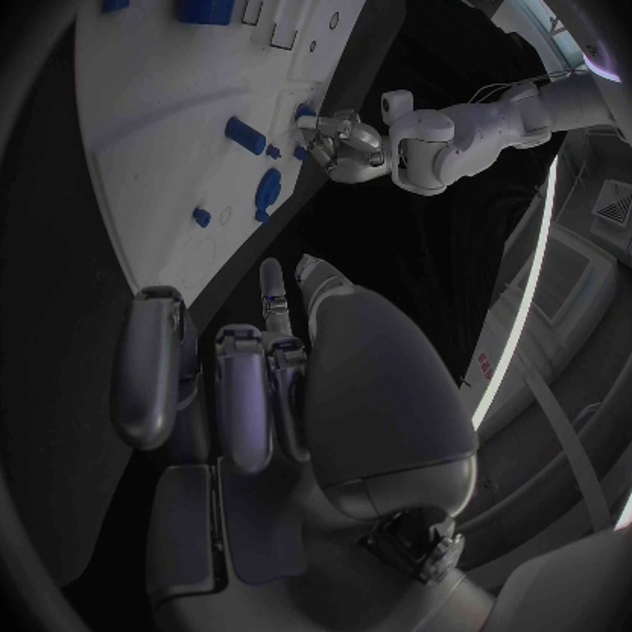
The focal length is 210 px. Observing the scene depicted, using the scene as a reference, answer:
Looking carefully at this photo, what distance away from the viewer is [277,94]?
0.611ft

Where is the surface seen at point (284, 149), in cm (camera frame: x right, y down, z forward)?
(-5.3, -22.1, 29.6)

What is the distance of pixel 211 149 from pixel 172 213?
5.5cm

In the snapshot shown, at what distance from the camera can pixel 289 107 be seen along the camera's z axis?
216mm

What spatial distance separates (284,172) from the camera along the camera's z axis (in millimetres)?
351

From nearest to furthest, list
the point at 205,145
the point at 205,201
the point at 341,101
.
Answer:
the point at 205,145
the point at 205,201
the point at 341,101

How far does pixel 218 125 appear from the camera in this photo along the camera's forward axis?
0.130 metres

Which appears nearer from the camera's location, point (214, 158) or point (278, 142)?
point (214, 158)

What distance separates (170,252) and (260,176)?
176 mm

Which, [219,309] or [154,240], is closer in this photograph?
[154,240]

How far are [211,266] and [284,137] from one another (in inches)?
7.66

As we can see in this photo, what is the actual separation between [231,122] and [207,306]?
0.270 metres

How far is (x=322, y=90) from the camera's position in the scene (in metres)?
0.264

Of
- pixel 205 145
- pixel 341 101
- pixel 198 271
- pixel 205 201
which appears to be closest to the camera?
pixel 205 145

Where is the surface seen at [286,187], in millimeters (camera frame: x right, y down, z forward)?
(-65, -221, 406)

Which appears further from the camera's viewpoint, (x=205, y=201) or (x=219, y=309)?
(x=219, y=309)

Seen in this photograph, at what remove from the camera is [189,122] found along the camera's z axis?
105mm

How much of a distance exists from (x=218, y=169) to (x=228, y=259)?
0.172 meters

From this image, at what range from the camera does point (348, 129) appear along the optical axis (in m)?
0.240

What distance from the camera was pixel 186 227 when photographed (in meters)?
0.165

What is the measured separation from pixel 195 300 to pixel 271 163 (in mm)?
206

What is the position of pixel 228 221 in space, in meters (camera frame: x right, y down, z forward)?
(-0.122, -0.106, 0.260)

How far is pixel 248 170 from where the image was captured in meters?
0.236
